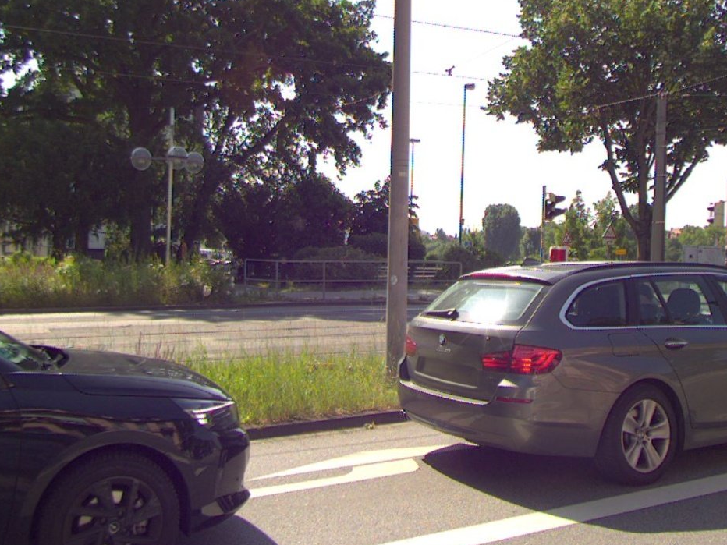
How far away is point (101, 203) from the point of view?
961 inches

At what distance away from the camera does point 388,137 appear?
26.3ft

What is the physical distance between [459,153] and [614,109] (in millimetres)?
14341

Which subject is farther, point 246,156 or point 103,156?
point 246,156

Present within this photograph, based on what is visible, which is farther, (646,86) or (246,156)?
(246,156)

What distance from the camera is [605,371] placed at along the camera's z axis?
4.93 meters

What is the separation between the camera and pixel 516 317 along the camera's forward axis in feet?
17.0

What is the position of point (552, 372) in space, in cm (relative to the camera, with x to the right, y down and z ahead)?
(120, 61, 488)

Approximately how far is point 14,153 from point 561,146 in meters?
24.8

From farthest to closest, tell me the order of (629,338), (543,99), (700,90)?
(543,99), (700,90), (629,338)

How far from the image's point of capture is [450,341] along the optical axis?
17.6 ft

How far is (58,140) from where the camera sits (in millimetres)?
24540

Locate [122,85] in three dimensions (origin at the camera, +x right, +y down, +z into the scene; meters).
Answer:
(-10.47, -7.82, 33.17)

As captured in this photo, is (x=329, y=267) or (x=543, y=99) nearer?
(x=329, y=267)

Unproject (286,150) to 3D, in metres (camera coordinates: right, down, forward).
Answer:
(-4.56, -6.94, 45.36)

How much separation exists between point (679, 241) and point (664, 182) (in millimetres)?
6459

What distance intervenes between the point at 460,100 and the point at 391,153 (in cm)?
4186

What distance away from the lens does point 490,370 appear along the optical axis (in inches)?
196

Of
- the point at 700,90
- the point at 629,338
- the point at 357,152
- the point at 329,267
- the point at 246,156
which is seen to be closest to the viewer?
the point at 629,338

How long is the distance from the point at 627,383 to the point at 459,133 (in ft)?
146

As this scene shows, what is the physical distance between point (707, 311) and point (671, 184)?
29.0 metres

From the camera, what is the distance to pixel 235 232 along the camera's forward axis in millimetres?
41378

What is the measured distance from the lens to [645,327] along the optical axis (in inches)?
211
